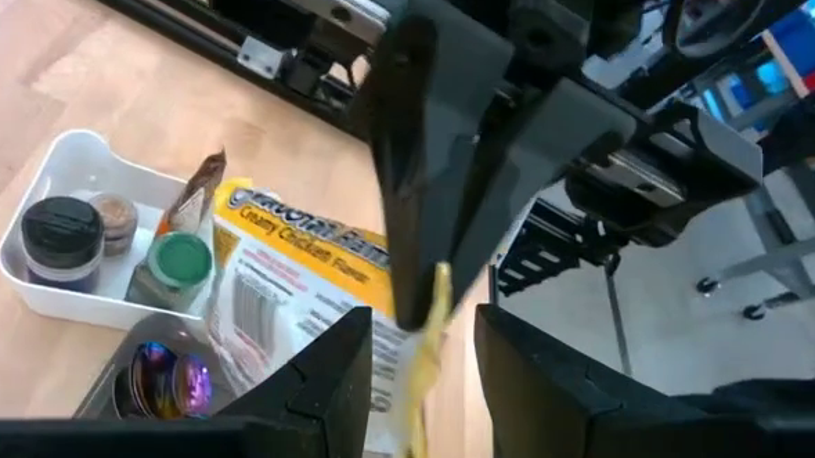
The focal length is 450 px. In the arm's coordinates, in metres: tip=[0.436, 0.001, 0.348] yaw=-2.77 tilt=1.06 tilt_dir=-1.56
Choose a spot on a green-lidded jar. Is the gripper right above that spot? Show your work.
Green-lidded jar: at (170, 276)
Where the gripper would land: (382, 342)
Error right in the image ≈ -0.041 m
Error up in the image ≈ 0.114 m
Image right, in the arm's axes = (cos(yaw), sin(yaw)) = (cos(-2.77), sin(-2.77)) = (-0.932, -0.363)
Image up, in the arm's axes = (-sin(yaw), cos(yaw)) = (0.363, -0.932)
Move = error right × image right + error up × image up = -0.041 × (-0.932, -0.363) + 0.114 × (0.363, -0.932) = (0.080, -0.091) m
New position = tip + move = (0.436, 0.001) + (0.080, -0.091) = (0.516, -0.090) m
Distance to move = √(0.080² + (-0.091)²) = 0.121 m
Lined up (within 0.02 m)? 0.121 ≥ 0.02, so no
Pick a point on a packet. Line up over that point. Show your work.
Packet: at (302, 264)
Where the gripper would land: (382, 342)
Error right in the image ≈ -0.016 m
Error up in the image ≈ 0.032 m
Image right, in the arm's axes = (cos(yaw), sin(yaw)) = (cos(-2.77), sin(-2.77)) = (-0.932, -0.363)
Image up, in the arm's axes = (-sin(yaw), cos(yaw)) = (0.363, -0.932)
Move = error right × image right + error up × image up = -0.016 × (-0.932, -0.363) + 0.032 × (0.363, -0.932) = (0.027, -0.024) m
New position = tip + move = (0.436, 0.001) + (0.027, -0.024) = (0.463, -0.023) m
Distance to move = √(0.027² + (-0.024)²) = 0.036 m
Lined up already (within 0.02 m)? 0.036 ≥ 0.02, so no
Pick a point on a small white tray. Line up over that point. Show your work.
Small white tray: at (85, 172)
Where the gripper would land: (382, 342)
Error right in the image ≈ -0.130 m
Error up in the image ≈ 0.228 m
Image right, in the arm's axes = (cos(yaw), sin(yaw)) = (cos(-2.77), sin(-2.77)) = (-0.932, -0.363)
Image up, in the arm's axes = (-sin(yaw), cos(yaw)) = (0.363, -0.932)
Move = error right × image right + error up × image up = -0.130 × (-0.932, -0.363) + 0.228 × (0.363, -0.932) = (0.204, -0.165) m
New position = tip + move = (0.436, 0.001) + (0.204, -0.165) = (0.640, -0.164) m
Distance to move = √(0.204² + (-0.165)²) = 0.262 m
Lined up already (within 0.02 m)? 0.262 ≥ 0.02, so no
